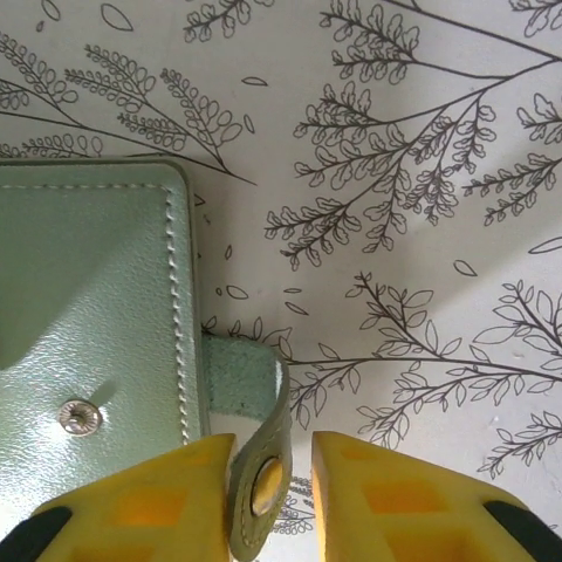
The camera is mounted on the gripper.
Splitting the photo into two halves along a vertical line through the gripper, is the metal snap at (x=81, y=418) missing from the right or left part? right
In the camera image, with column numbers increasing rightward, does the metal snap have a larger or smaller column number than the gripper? smaller
